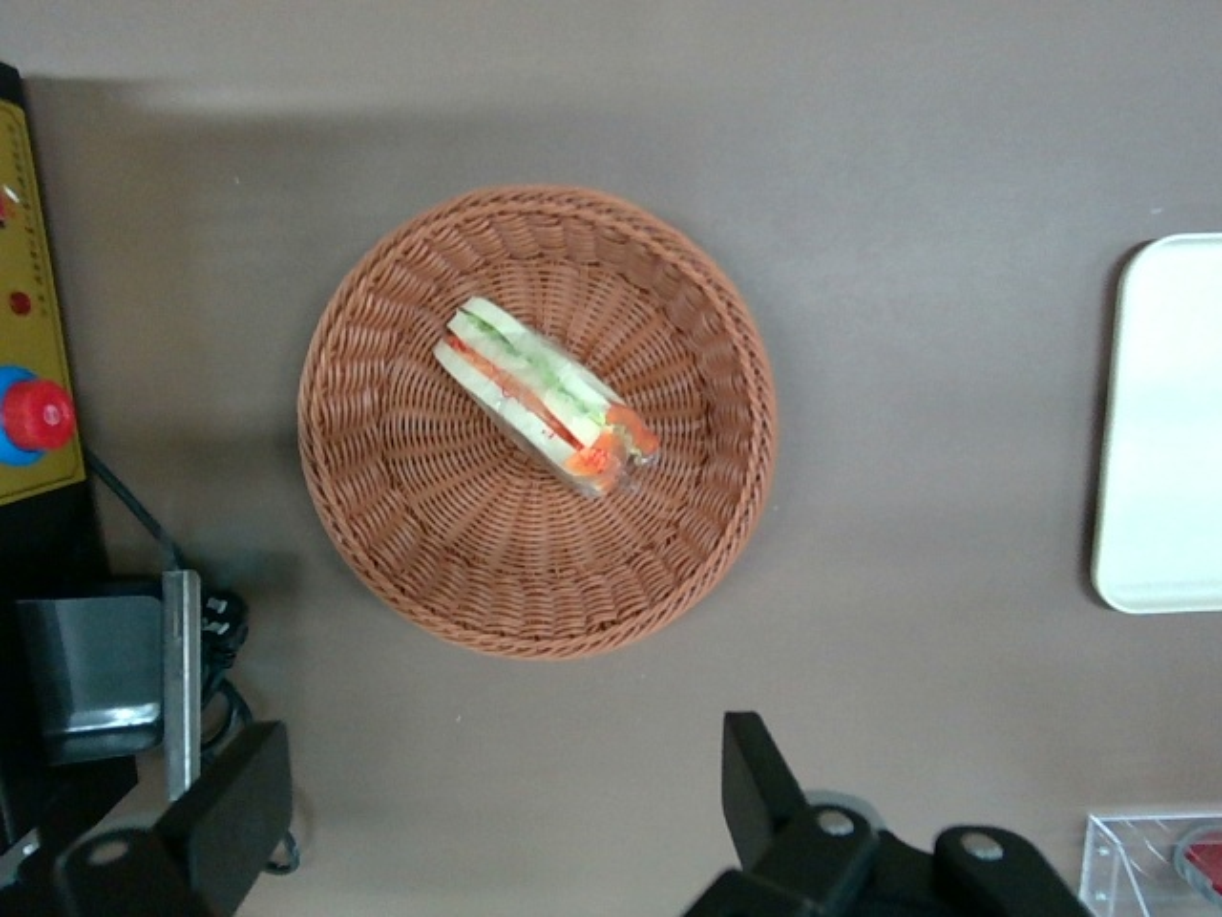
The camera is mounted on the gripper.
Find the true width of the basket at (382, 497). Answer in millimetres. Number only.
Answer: 292
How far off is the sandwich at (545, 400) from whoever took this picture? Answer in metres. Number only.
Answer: 0.397
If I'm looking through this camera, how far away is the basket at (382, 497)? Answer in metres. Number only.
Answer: 0.496
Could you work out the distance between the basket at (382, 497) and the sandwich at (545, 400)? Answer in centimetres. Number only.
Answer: 16.4
